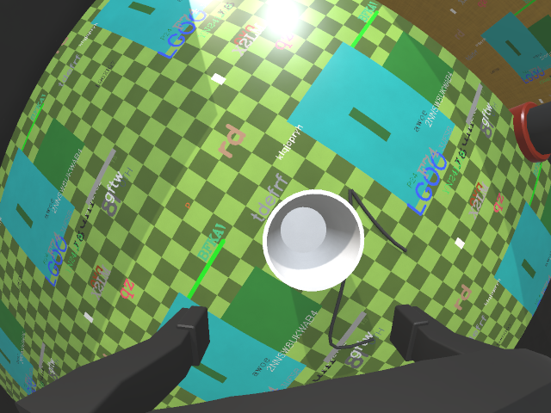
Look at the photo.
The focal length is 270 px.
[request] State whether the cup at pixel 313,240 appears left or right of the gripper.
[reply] right
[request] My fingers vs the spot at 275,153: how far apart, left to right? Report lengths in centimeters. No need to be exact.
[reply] left: 1
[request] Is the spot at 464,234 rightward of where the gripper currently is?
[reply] Yes.
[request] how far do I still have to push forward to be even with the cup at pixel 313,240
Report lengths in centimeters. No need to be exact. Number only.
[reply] 17
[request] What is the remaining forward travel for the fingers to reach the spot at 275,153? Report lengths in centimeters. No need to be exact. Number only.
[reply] 17
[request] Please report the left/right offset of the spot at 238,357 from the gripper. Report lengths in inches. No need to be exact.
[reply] left: 2
